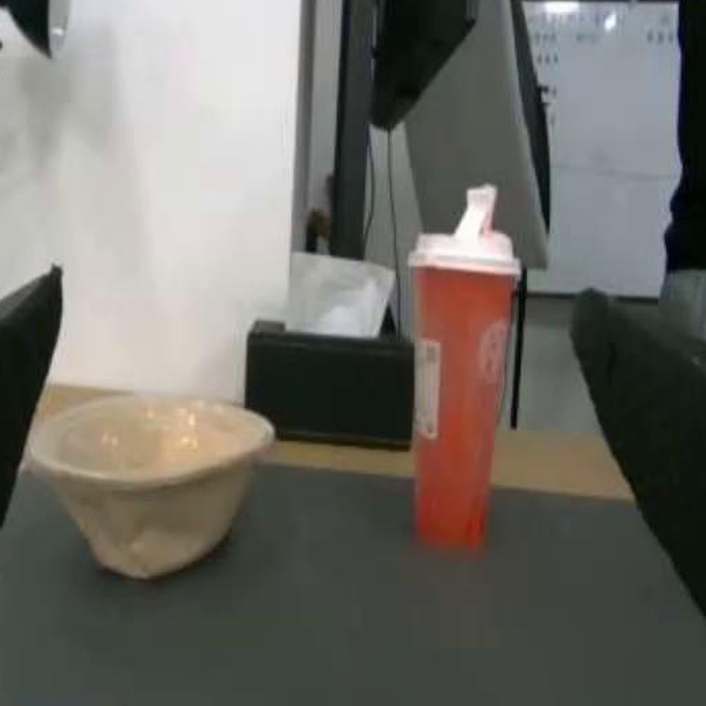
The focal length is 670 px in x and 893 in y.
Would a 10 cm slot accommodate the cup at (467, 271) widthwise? Yes
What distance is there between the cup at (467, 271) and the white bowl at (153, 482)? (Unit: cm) 25.7 cm
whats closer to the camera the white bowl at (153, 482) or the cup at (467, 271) The white bowl
